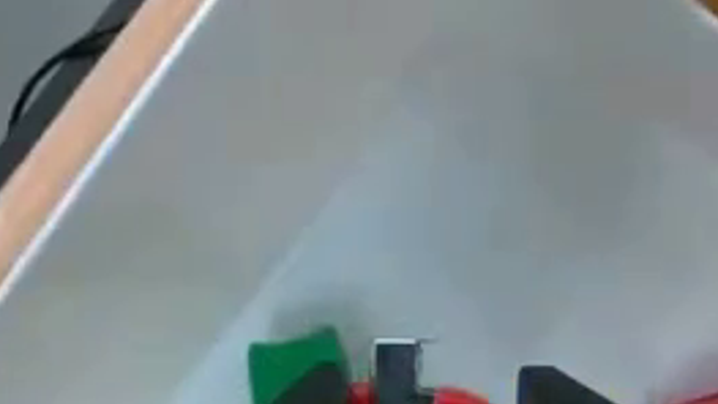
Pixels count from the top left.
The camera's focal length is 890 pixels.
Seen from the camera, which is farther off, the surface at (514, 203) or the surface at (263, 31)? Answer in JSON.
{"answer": "surface at (514, 203)"}

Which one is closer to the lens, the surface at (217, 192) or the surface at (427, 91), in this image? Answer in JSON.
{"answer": "surface at (217, 192)"}

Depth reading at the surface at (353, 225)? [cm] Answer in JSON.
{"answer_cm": 17.7}

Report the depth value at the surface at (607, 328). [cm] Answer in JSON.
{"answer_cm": 16.8}

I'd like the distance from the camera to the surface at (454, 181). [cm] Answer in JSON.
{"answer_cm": 17.4}

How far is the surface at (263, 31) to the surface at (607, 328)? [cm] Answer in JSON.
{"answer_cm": 9.1}

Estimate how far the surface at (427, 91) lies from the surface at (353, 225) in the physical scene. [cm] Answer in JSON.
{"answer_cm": 3.0}

